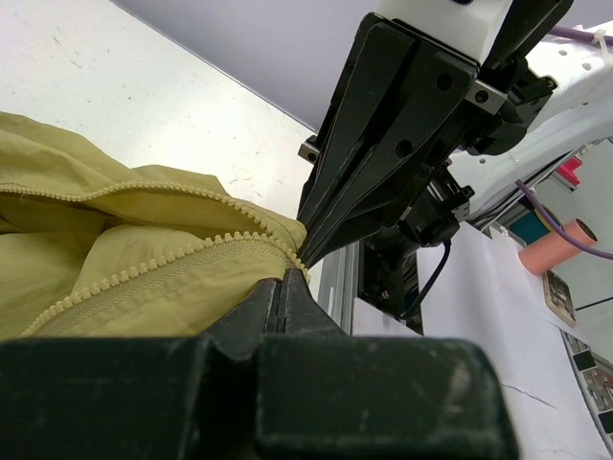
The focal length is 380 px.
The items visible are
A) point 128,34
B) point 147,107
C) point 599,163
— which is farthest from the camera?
point 599,163

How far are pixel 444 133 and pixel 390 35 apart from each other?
0.200 ft

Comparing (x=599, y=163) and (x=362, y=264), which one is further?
(x=599, y=163)

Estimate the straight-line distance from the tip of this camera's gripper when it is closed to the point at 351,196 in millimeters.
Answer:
56

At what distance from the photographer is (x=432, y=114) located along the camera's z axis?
165 mm

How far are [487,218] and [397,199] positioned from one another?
671 millimetres

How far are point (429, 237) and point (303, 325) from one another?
400mm

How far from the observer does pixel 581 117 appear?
395 mm

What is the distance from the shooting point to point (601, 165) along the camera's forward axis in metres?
2.116

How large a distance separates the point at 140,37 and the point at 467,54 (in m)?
0.543

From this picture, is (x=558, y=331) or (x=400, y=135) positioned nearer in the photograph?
(x=400, y=135)

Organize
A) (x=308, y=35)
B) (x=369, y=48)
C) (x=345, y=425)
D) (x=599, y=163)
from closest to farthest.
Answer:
(x=345, y=425), (x=369, y=48), (x=308, y=35), (x=599, y=163)

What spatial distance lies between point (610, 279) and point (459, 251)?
1990 millimetres

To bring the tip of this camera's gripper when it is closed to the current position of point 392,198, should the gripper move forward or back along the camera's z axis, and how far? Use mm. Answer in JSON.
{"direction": "forward", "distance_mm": 63}

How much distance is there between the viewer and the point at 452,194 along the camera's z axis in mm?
434

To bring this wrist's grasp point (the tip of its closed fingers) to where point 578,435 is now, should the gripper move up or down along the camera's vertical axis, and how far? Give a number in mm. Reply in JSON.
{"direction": "down", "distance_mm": 286}

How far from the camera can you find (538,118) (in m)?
0.332

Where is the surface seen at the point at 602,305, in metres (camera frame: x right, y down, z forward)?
(1.658, 0.391, 2.030)

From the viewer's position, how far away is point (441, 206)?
1.427ft

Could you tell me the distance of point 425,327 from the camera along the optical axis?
514 millimetres

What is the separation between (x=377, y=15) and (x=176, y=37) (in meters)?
0.588

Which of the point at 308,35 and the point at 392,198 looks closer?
the point at 392,198

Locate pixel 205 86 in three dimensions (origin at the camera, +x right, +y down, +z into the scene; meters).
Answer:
(-0.142, -0.222, 0.566)

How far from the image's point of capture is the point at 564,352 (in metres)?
0.694

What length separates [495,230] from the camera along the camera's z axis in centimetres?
85.8

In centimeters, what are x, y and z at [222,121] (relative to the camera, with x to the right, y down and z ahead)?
(-10.9, -16.1, 53.7)

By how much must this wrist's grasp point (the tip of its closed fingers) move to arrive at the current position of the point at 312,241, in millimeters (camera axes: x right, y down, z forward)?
(12, -13, 30)
